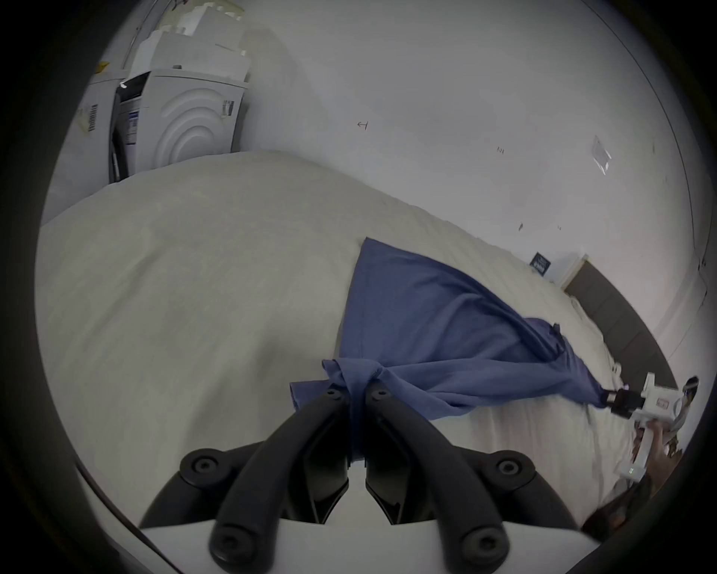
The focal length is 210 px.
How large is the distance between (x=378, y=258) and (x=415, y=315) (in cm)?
11.7

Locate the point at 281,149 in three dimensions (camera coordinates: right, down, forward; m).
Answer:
(-0.397, -0.703, 0.885)

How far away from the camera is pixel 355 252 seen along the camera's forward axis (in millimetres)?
333

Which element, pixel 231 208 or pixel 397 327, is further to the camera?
pixel 231 208

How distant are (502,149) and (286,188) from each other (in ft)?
3.32

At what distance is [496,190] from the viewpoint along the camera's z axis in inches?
33.93

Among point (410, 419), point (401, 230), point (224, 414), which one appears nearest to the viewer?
point (410, 419)

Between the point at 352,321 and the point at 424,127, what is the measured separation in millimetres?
981

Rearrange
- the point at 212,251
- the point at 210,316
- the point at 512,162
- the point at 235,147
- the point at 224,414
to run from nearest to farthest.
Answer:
1. the point at 224,414
2. the point at 210,316
3. the point at 212,251
4. the point at 512,162
5. the point at 235,147

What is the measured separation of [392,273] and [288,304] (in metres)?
0.16

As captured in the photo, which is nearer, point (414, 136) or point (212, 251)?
point (212, 251)

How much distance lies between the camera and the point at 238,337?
0.16 metres

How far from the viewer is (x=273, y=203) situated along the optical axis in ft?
1.21

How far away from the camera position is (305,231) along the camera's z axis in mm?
329

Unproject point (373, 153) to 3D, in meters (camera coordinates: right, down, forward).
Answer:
(0.066, -0.626, 0.864)

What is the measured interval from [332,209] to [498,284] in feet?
1.55

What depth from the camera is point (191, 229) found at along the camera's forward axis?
23.3cm

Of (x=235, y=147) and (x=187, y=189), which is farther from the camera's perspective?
(x=235, y=147)

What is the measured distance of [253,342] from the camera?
165 mm

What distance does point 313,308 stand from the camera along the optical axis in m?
0.22

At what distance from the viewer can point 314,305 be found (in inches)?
8.72

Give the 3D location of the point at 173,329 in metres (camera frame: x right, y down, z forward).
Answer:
(-0.163, 0.036, 0.137)

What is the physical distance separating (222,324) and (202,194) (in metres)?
0.32
